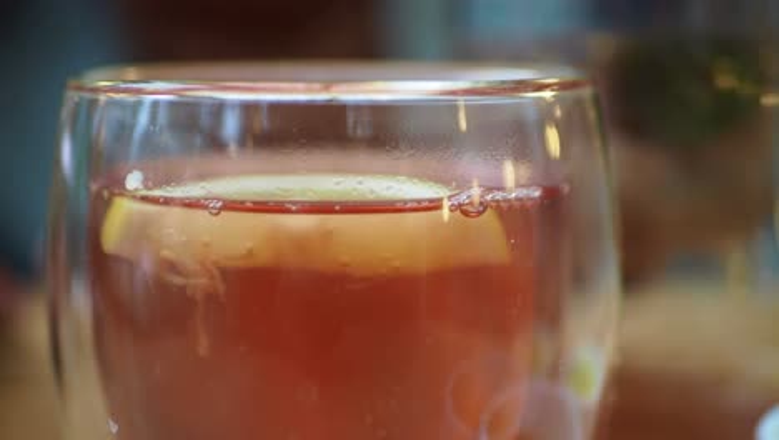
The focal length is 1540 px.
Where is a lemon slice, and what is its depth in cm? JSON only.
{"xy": [303, 229], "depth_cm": 21.2}
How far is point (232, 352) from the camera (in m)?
0.21
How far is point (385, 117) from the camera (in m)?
0.21
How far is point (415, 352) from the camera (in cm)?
21.2
